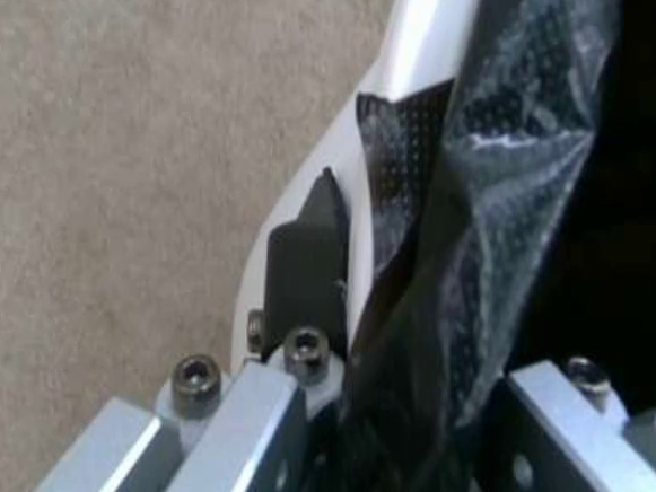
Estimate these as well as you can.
estimated depth of point (209, 214):
377 mm
point (18, 130) z distance from camera:
328 mm
camera-nearest of point (217, 130) and point (99, 490):
point (99, 490)
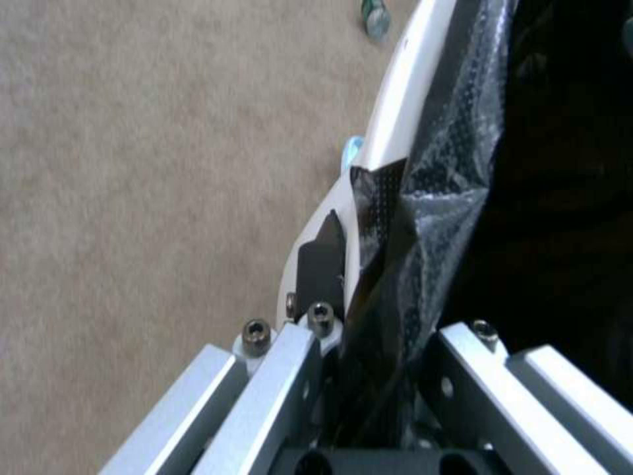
estimated depth of point (235, 245):
420 mm
point (268, 116) z distance from camera:
538 mm
camera-nearest of point (165, 188) and point (41, 383):
point (41, 383)
